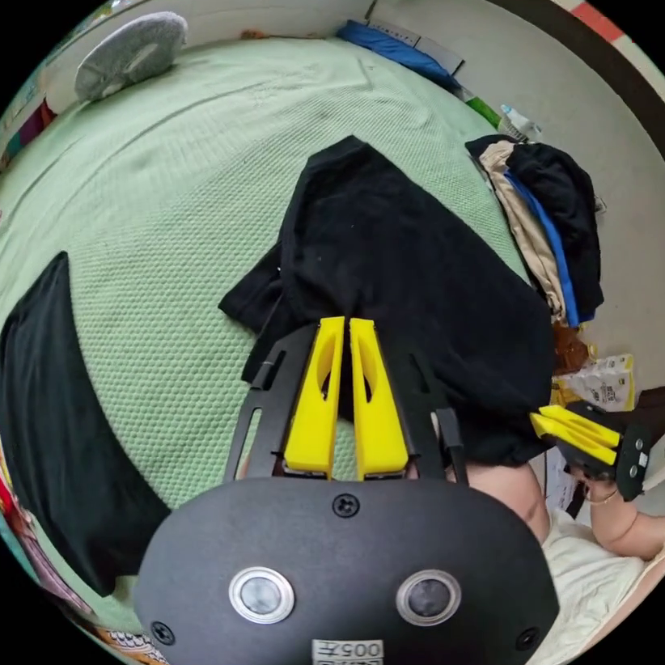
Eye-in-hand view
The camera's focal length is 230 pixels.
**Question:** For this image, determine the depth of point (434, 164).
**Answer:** Somewhere near 13 inches.

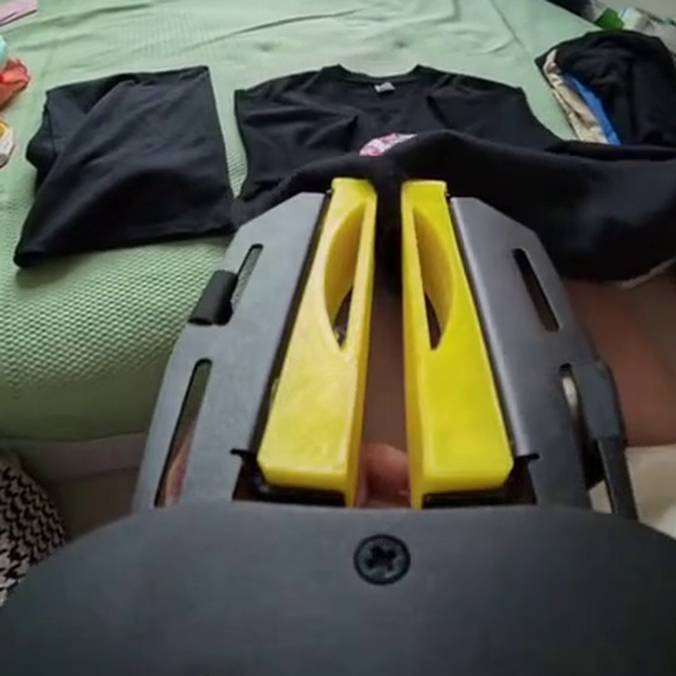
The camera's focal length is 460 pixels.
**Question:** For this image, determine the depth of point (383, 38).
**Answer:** Somewhere near 38 inches.

